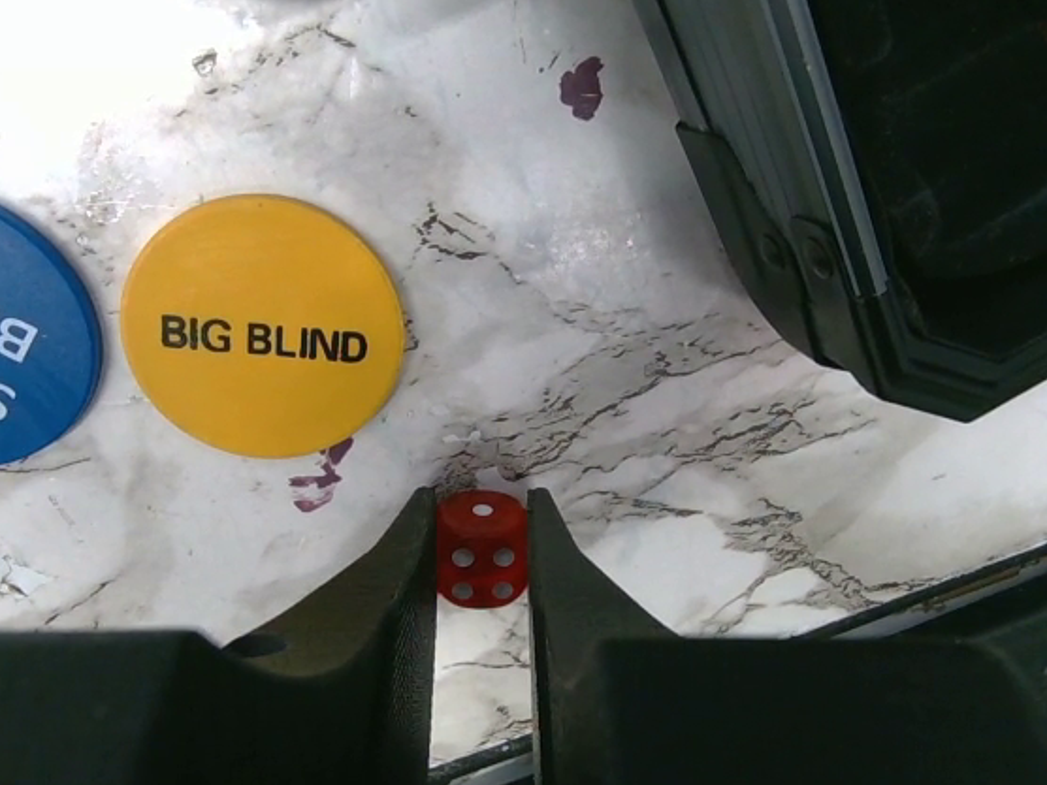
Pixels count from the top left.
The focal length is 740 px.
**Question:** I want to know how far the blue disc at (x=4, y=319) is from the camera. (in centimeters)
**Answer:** 12.0 cm

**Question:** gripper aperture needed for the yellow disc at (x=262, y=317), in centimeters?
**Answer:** 4.7 cm

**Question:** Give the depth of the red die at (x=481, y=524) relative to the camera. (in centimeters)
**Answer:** 13.7 cm

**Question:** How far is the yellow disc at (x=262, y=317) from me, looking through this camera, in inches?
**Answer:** 5.0 in

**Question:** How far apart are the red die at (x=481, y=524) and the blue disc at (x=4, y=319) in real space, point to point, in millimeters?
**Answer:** 87 mm

